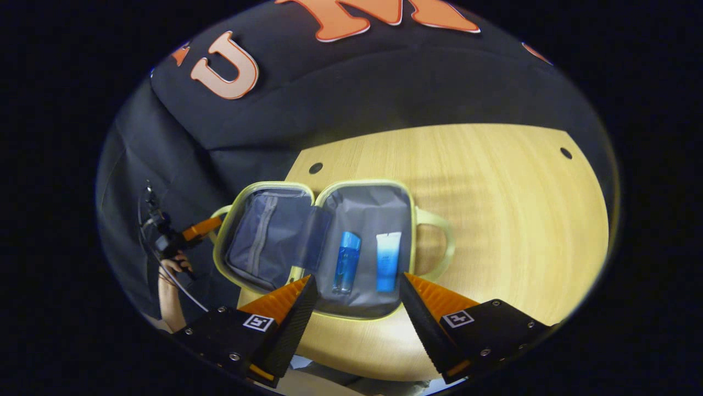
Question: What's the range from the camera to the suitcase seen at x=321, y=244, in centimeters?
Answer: around 36.7 cm

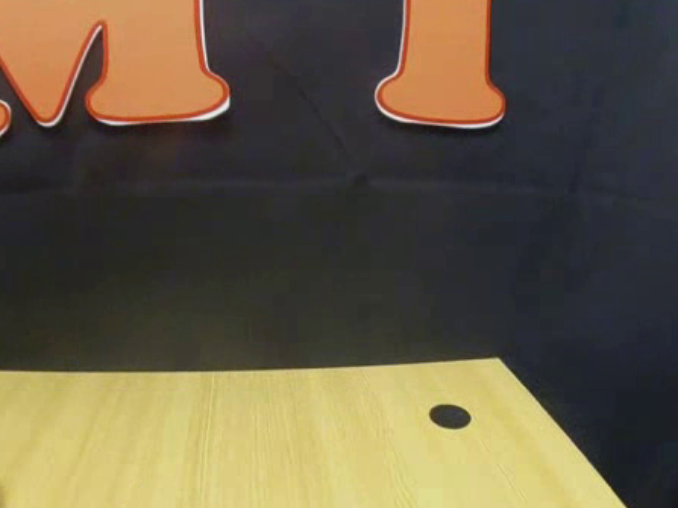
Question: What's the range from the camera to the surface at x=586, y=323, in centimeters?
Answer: around 67.6 cm

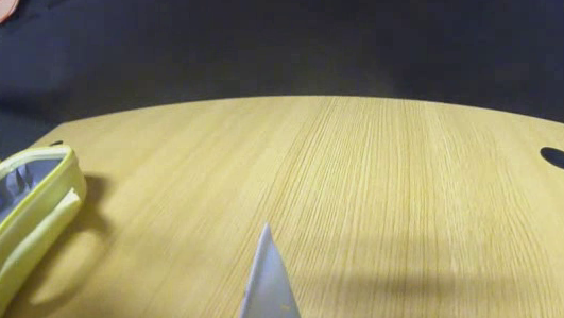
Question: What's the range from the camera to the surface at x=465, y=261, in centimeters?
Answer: around 21.7 cm

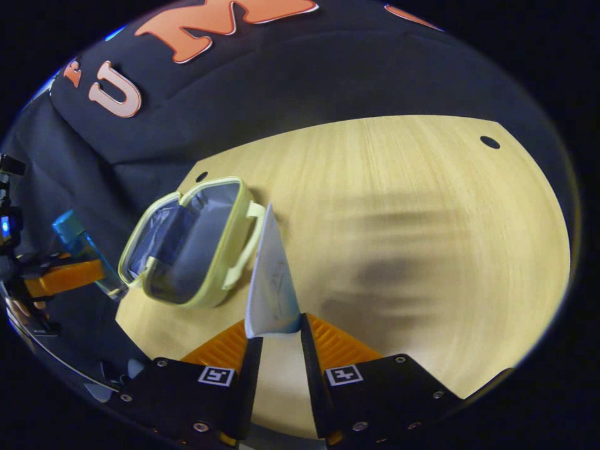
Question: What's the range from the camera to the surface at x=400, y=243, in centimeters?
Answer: around 26.3 cm

